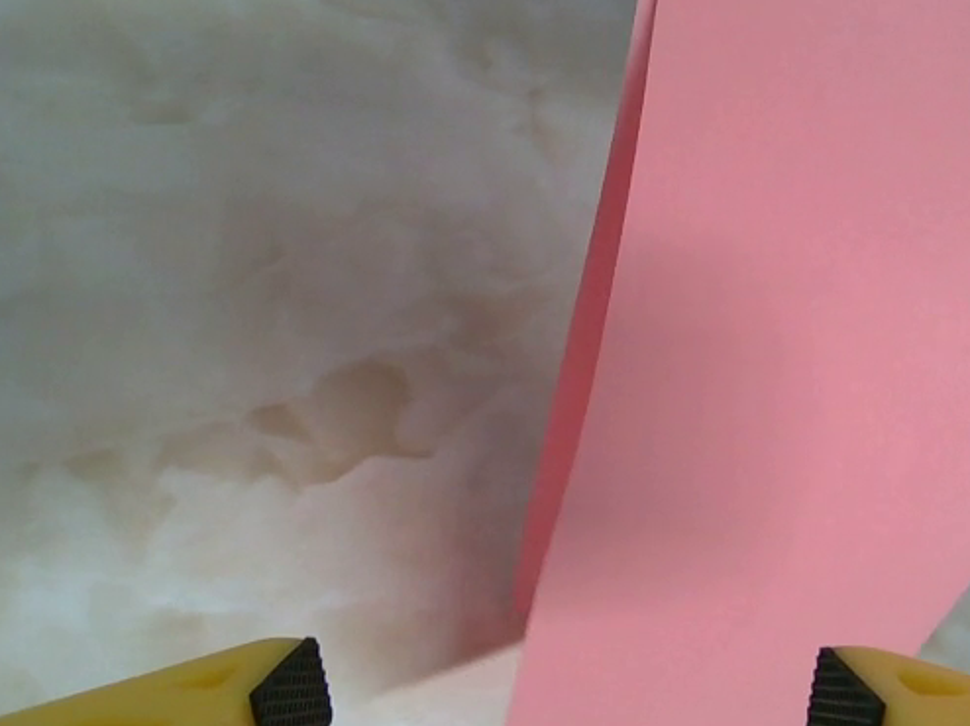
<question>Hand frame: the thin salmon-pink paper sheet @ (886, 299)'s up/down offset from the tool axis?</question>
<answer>up 0.033 m</answer>
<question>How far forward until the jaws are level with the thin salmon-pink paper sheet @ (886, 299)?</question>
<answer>roughly 0.048 m</answer>
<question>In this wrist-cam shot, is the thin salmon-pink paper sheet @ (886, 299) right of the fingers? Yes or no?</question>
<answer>yes</answer>
